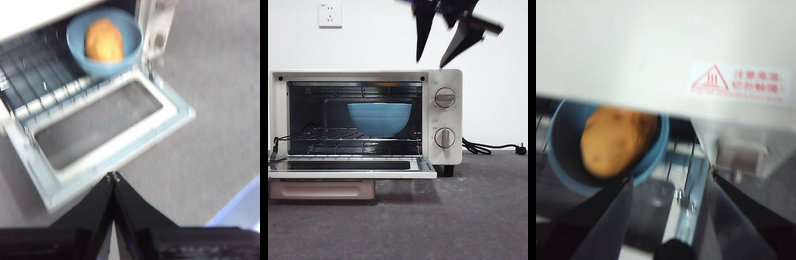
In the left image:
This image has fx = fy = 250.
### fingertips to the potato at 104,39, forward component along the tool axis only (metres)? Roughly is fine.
Something like 0.32 metres.

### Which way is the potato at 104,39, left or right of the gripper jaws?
Left for the potato at 104,39.

